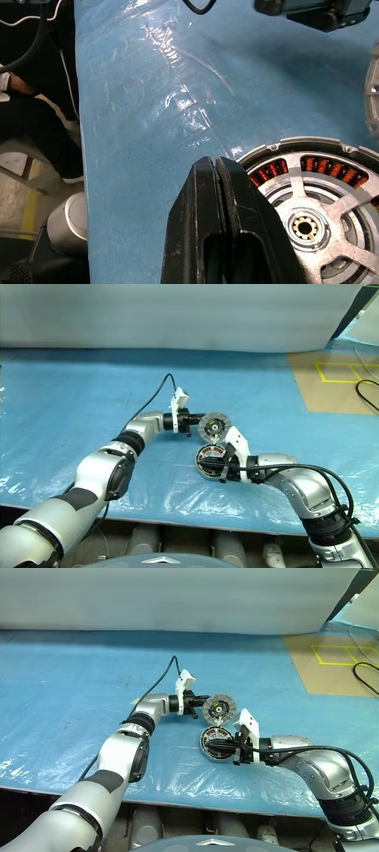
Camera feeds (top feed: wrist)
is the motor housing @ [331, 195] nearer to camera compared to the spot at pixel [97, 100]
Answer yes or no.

Yes

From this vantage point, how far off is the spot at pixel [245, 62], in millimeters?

234 millimeters

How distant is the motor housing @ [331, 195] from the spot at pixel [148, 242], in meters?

0.125 meters

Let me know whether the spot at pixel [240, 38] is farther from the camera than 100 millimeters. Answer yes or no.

Yes

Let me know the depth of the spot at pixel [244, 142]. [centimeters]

18.7 centimeters

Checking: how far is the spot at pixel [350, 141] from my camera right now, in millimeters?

147 millimeters

